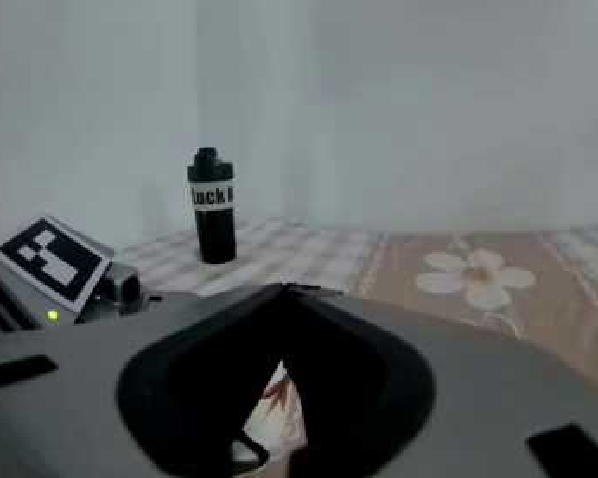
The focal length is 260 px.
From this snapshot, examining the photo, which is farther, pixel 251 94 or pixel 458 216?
pixel 251 94

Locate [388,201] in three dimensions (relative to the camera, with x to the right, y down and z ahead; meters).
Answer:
(0.204, -0.080, 0.583)

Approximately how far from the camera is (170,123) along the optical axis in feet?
2.125

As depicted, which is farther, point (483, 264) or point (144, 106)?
point (144, 106)

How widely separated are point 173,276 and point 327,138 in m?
0.448

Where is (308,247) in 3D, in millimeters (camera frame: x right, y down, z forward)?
(20, 18, 550)

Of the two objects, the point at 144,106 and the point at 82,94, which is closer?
the point at 82,94

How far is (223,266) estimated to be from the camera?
48.6 centimetres

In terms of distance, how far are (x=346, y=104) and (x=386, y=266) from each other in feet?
1.207

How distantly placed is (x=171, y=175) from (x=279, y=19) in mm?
543

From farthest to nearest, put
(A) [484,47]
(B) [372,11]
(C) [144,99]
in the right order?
(C) [144,99] > (B) [372,11] > (A) [484,47]

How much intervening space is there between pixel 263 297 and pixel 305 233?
511 mm

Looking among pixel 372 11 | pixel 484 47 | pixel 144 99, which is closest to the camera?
pixel 484 47

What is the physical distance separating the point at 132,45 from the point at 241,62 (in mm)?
314

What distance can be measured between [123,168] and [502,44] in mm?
930

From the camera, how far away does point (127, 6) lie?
41.8 cm

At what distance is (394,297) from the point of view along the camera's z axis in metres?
0.362

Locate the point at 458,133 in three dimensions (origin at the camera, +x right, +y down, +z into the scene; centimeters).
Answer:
(34.1, -19.9, 47.0)

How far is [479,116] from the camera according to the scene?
43.9cm

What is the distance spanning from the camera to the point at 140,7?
0.450 metres

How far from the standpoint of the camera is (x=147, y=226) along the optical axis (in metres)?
0.661

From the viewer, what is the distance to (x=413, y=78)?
1.511 ft

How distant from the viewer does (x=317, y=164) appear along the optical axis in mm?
624
